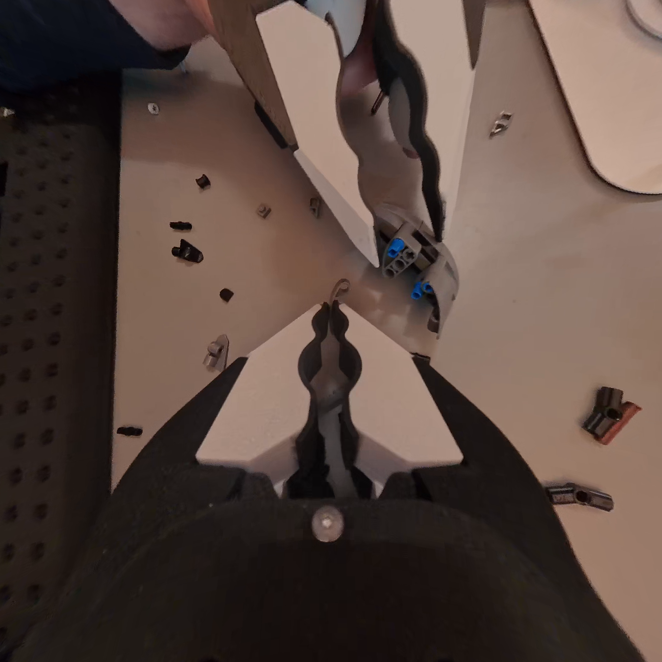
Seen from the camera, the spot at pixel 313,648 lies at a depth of 1.5 in.
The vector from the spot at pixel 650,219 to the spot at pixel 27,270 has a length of 15.9 in.
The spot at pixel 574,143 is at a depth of 6.4 in.
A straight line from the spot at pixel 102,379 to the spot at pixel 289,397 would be 7.5 in long.
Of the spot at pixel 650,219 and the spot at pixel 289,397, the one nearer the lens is the spot at pixel 289,397.
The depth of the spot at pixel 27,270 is 8.3 in.
